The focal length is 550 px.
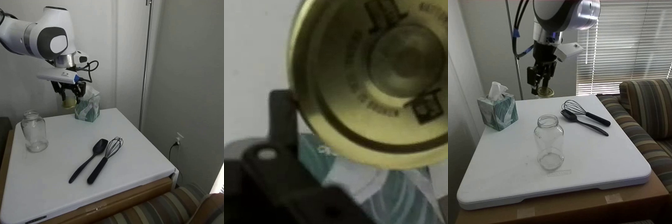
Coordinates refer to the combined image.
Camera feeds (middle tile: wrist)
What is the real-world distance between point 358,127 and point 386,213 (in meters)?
0.225

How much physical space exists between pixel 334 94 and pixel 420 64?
2.6cm

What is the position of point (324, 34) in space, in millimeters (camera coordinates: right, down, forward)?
(-3, -22, 151)

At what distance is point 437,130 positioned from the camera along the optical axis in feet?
0.538

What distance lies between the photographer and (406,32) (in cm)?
15.1

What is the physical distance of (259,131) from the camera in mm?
421

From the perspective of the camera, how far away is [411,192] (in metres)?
0.394

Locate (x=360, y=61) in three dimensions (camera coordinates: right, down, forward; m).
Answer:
(0.007, -0.014, 0.155)

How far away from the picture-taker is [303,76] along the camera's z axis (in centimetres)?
15.6

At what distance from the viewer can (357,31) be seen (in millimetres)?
151

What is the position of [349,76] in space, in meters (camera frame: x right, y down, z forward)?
(0.004, -0.010, 0.156)

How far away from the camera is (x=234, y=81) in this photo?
391 millimetres

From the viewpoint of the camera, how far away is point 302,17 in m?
0.151

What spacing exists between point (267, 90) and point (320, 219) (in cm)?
30.9

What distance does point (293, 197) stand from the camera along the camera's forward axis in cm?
10.1

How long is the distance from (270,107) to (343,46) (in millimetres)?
26
